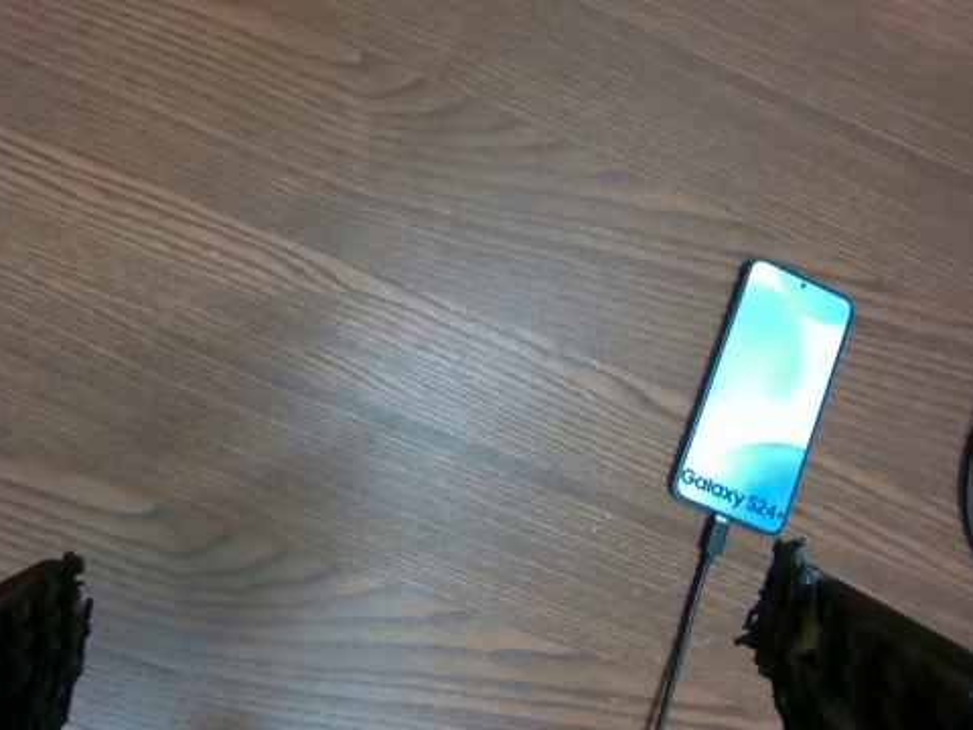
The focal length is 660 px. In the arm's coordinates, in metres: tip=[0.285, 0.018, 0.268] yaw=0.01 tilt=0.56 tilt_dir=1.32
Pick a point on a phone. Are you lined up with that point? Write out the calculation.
Phone: pixel (755, 422)
Going straight down, the gripper lands at: (322, 469)
Gap right in the picture ~ 0.258 m
Gap up in the picture ~ 0.027 m
Picture right, in the arm's axes = (cos(yaw), sin(yaw)) = (cos(0.01), sin(0.01)) = (1.000, 0.010)
Picture up, in the arm's axes = (-sin(yaw), cos(yaw)) = (-0.010, 1.000)
Move = gap right * picture right + gap up * picture up = 0.258 * (1.000, 0.010) + 0.027 * (-0.010, 1.000) = (0.258, 0.030) m
Goal = tip + move = (0.285, 0.018) + (0.258, 0.030) = (0.543, 0.048) m
Distance to move = sqrt(0.258**2 + 0.030**2) = 0.260 m
Lined up (within 0.02 m)? 0.260 >= 0.02, so no
